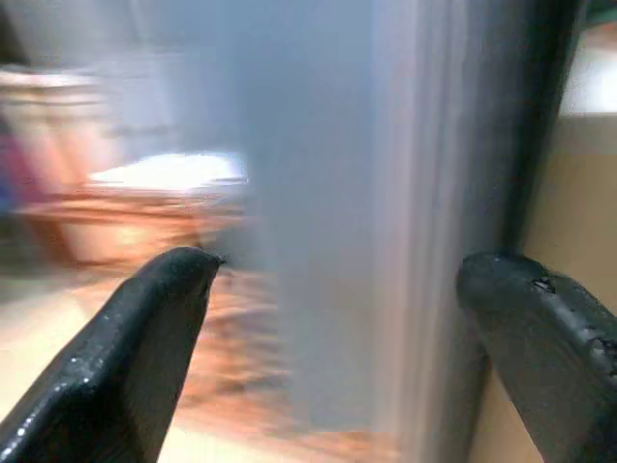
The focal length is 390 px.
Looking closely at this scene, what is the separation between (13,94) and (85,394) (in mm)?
1070

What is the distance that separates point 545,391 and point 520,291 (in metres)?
0.02

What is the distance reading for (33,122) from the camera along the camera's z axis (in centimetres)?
86.9

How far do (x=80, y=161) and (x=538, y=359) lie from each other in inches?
38.00

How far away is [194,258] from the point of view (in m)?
0.08

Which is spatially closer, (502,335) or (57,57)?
(502,335)

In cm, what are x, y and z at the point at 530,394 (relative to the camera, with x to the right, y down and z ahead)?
(4.5, 3.4, 7.9)

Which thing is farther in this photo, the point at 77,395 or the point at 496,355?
the point at 496,355

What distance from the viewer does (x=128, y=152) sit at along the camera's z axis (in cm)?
79.4

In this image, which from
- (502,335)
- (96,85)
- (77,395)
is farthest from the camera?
(96,85)

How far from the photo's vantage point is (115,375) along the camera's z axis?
61 millimetres

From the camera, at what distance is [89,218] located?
0.85 m

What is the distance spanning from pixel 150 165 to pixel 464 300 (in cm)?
79.0

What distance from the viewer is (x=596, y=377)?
0.204 ft

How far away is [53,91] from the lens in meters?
0.83

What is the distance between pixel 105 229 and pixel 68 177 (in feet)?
0.55

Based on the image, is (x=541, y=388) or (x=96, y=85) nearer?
(x=541, y=388)

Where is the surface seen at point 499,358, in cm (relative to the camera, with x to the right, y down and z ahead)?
(4.3, 3.0, 8.9)

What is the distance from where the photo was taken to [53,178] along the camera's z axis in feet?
2.96

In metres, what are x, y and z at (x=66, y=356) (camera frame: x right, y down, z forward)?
(-0.035, 0.018, 0.056)

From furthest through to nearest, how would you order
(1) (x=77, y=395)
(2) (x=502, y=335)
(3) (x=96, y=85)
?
(3) (x=96, y=85), (2) (x=502, y=335), (1) (x=77, y=395)

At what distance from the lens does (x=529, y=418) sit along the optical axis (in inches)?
3.16
